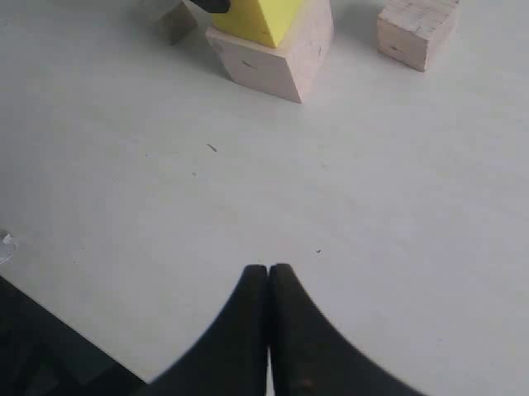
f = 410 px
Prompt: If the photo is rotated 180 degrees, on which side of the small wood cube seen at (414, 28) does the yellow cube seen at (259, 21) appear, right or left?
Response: right

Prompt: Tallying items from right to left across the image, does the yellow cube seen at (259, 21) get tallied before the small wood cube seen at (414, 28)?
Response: no

